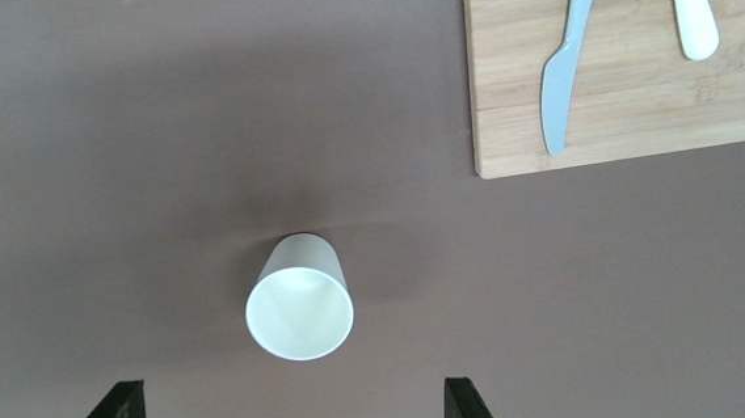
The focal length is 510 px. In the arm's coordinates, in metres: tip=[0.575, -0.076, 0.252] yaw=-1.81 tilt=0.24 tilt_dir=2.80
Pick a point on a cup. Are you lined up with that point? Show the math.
Cup: at (301, 312)
Going straight down, the gripper lands at: (318, 166)
Error right in the image ≈ -0.015 m
Error up in the image ≈ -0.109 m
Image right, in the arm's axes = (cos(yaw), sin(yaw)) = (cos(-1.81), sin(-1.81)) = (-0.237, -0.972)
Image up, in the arm's axes = (-sin(yaw), cos(yaw)) = (0.972, -0.237)
Move = error right * image right + error up * image up = -0.015 * (-0.237, -0.972) + (-0.109) * (0.972, -0.237) = (-0.102, 0.040) m
Target = tip + move = (0.575, -0.076) + (-0.102, 0.040) = (0.473, -0.036) m
Distance to move = sqrt((-0.102)^2 + 0.040^2) = 0.110 m
Lined up (within 0.02 m)? 0.110 >= 0.02, so no
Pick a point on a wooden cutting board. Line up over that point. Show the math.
Wooden cutting board: at (644, 101)
Going straight down, the gripper lands at: (318, 166)
Error right in the image ≈ 0.245 m
Error up in the image ≈ 0.051 m
Image right, in the arm's axes = (cos(yaw), sin(yaw)) = (cos(-1.81), sin(-1.81)) = (-0.237, -0.972)
Image up, in the arm's axes = (-sin(yaw), cos(yaw)) = (0.972, -0.237)
Move = error right * image right + error up * image up = 0.245 * (-0.237, -0.972) + 0.051 * (0.972, -0.237) = (-0.008, -0.250) m
Target = tip + move = (0.575, -0.076) + (-0.008, -0.250) = (0.567, -0.326) m
Distance to move = sqrt((-0.008)^2 + (-0.250)^2) = 0.250 m
Lined up before moving (within 0.02 m)? 0.250 >= 0.02, so no
